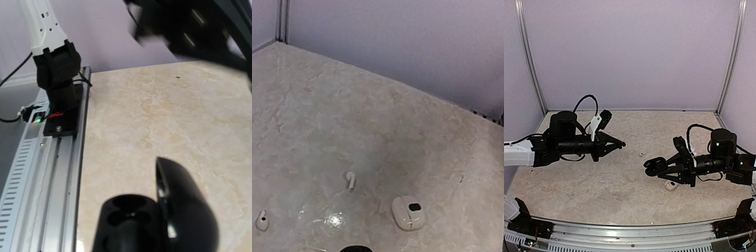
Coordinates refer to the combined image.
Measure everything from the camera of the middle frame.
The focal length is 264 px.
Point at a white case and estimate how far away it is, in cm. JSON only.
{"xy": [408, 213], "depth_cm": 35.7}
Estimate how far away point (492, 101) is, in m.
0.672
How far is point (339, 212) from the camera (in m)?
0.366
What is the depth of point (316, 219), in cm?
35.1
